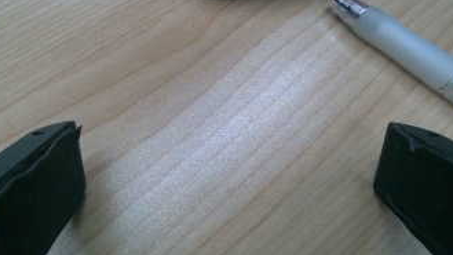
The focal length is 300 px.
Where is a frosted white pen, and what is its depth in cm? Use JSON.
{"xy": [438, 69], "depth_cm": 10.6}
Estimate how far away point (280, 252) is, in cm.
9.0
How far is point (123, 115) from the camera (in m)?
0.11
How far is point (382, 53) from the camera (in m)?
0.12
